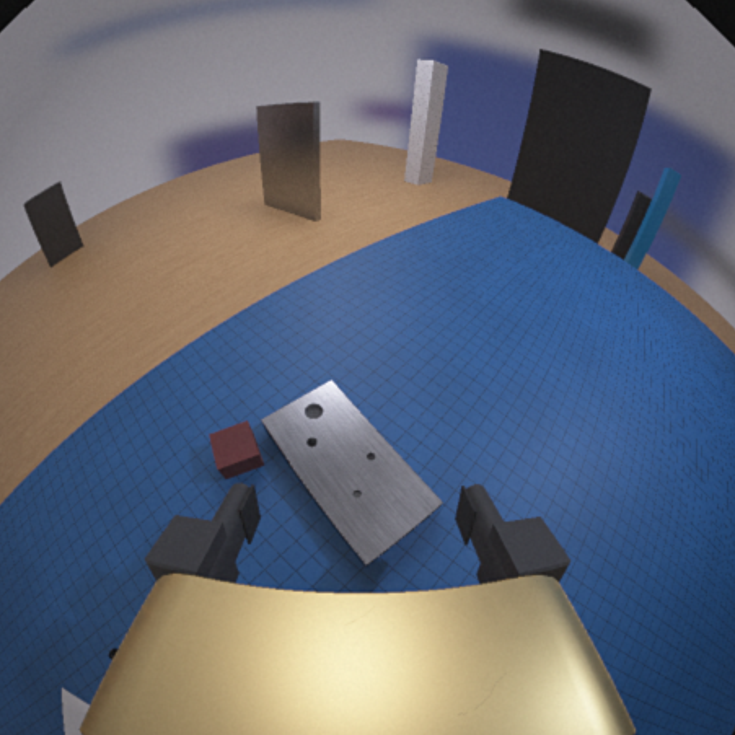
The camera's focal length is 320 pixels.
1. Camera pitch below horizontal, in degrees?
48
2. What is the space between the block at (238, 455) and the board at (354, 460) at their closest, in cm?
1
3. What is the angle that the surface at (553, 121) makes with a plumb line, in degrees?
0
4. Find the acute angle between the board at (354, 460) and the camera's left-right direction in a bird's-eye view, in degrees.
51
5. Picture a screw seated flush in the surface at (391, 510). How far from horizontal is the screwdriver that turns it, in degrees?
90
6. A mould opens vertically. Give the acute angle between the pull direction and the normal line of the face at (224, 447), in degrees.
0
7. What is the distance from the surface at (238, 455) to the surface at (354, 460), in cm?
8
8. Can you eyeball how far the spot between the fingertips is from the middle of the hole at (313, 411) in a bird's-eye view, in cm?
8
